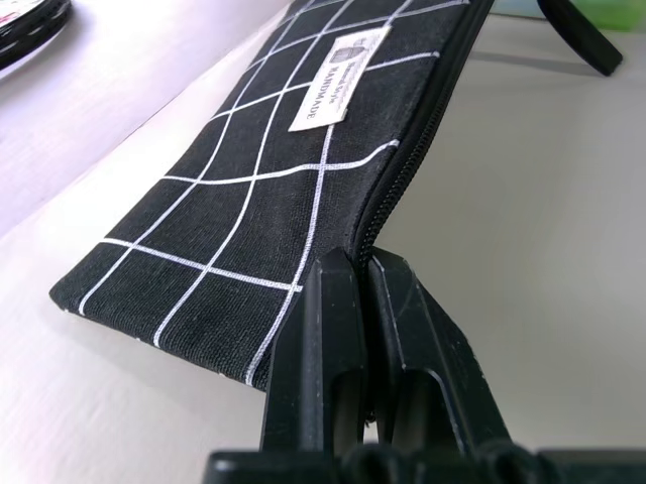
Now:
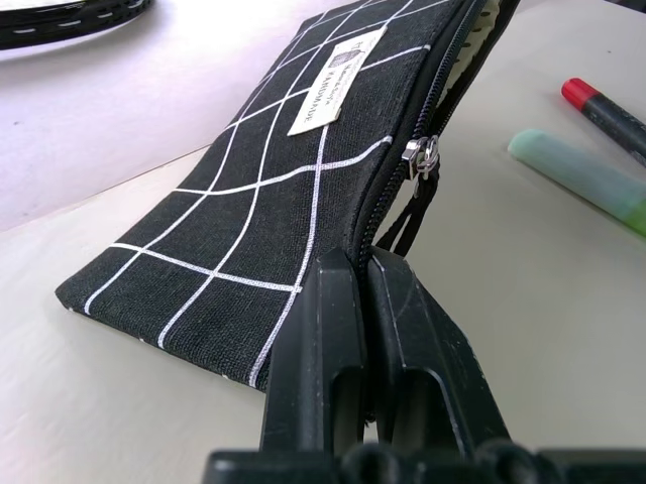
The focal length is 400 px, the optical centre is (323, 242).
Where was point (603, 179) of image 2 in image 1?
out of view
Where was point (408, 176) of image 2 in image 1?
on the gripper
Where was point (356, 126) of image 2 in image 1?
moved
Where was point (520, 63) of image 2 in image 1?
out of view
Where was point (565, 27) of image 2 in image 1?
out of view
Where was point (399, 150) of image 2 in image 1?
on the gripper
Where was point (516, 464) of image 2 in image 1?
on the gripper
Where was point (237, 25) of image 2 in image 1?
out of view
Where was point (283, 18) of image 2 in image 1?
out of view
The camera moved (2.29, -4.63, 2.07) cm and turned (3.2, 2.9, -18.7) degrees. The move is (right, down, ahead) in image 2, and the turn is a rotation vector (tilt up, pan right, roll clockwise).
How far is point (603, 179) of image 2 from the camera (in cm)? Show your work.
Same point in image 1: out of view, so can't triangulate
Estimated depth ≈ 22.3 cm
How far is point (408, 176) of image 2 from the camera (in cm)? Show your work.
Same point in image 1: it moves with the camera, so can't triangulate
Estimated depth ≈ 10.4 cm
